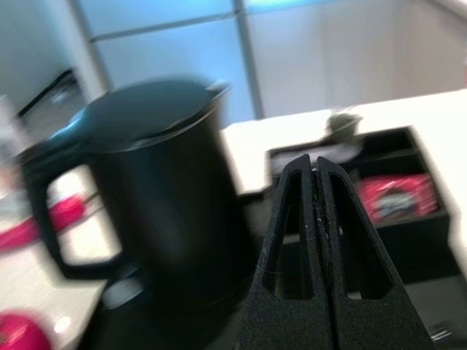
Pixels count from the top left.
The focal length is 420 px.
1. Provide the 3D position vector of the kettle in the camera's frame, axes x right, y down, z forward, in meters.
(-0.099, -0.042, 0.302)
2. so where's the handle relative to the camera? x, y, z please, in meters, axes x right, y down, z forward.
(-0.167, -0.027, 0.306)
